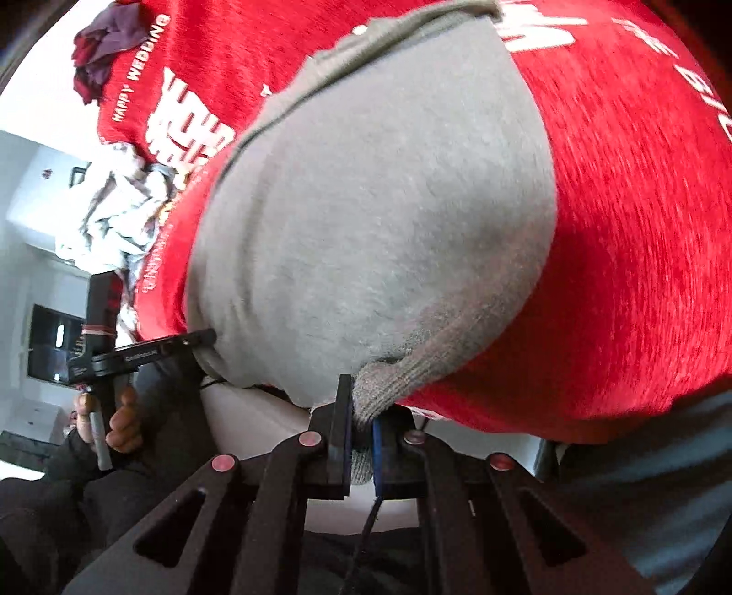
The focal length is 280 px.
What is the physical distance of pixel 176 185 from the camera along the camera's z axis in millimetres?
718

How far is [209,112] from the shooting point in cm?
50.2

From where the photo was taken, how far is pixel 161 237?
2.015 ft

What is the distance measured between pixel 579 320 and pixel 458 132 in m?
0.104

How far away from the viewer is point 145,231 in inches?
26.93

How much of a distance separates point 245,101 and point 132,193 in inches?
18.55

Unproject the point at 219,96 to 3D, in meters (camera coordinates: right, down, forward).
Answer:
(-0.329, -0.511, 0.460)

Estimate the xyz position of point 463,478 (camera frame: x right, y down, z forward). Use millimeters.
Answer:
(29, 46, 65)

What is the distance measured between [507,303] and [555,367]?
49 mm

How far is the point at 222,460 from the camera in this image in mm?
66

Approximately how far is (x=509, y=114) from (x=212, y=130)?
76.6 centimetres

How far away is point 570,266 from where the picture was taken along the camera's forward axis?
93 millimetres

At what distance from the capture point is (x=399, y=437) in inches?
3.24

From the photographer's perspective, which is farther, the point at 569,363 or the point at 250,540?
the point at 569,363

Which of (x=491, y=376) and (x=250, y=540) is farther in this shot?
(x=491, y=376)

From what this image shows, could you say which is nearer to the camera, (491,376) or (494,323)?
(494,323)

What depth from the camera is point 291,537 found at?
46 millimetres
